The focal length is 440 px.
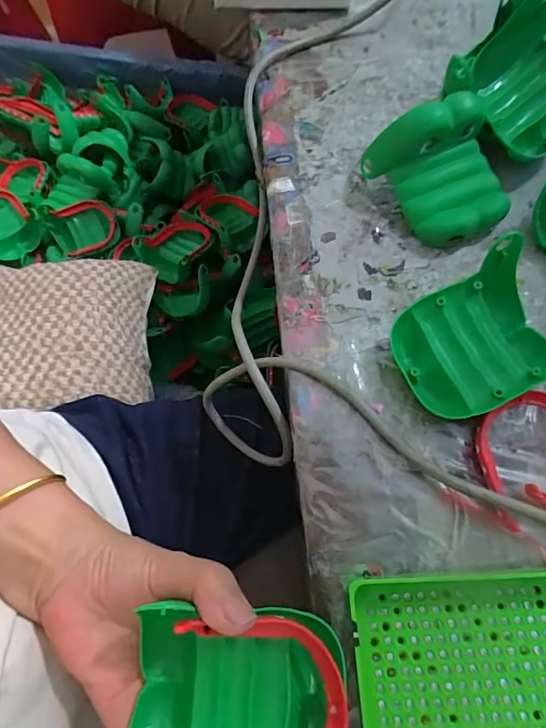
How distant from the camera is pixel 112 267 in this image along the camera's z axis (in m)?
0.52

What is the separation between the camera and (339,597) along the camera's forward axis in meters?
0.25

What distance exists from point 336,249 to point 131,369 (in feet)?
0.94

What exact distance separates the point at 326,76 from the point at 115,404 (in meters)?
0.35

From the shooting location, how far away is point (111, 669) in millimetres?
219

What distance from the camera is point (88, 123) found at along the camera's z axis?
0.65m

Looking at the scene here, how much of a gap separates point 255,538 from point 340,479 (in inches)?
5.51

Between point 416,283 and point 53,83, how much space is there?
2.673ft

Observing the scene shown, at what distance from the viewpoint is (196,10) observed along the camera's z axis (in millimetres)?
634

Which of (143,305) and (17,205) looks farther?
(17,205)

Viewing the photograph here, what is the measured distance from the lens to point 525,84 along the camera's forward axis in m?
0.31

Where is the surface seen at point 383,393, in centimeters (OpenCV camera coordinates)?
(7.2, 1.9, 28.6)

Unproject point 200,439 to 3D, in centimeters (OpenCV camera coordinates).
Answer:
(-6.5, 6.8, 39.5)

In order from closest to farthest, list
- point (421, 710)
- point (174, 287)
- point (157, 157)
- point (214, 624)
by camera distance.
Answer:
point (214, 624), point (421, 710), point (174, 287), point (157, 157)

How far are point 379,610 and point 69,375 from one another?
1.214 feet

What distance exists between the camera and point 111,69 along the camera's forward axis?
72.7 centimetres

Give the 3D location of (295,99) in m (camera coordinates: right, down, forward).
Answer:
(0.018, -0.213, 0.354)

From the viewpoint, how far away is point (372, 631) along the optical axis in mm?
235

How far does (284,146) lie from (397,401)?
0.22 m

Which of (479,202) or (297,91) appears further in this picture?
(297,91)

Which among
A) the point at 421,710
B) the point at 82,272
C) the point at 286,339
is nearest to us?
the point at 421,710

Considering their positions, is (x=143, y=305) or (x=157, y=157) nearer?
(x=143, y=305)

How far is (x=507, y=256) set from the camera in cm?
26.0
